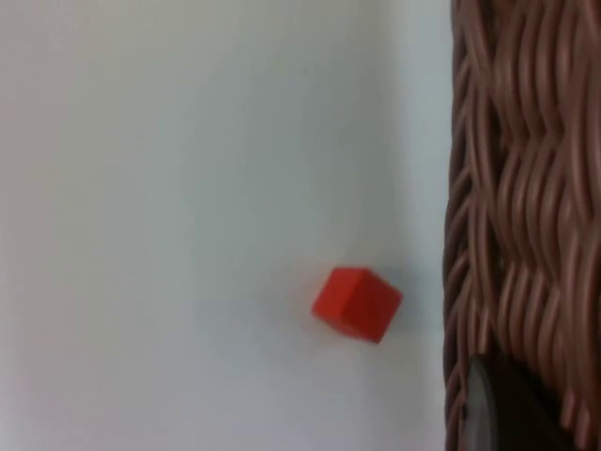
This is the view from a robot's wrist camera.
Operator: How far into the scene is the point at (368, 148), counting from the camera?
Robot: Roughly 0.346 meters from the viewpoint.
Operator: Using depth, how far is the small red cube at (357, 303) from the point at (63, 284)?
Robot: It comes to 0.144 meters.
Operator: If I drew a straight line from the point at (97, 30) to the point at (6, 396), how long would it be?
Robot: Around 0.172 meters.
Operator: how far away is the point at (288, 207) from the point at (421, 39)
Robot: It's about 0.146 meters.
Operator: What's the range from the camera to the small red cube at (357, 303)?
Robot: Roughly 0.304 meters.
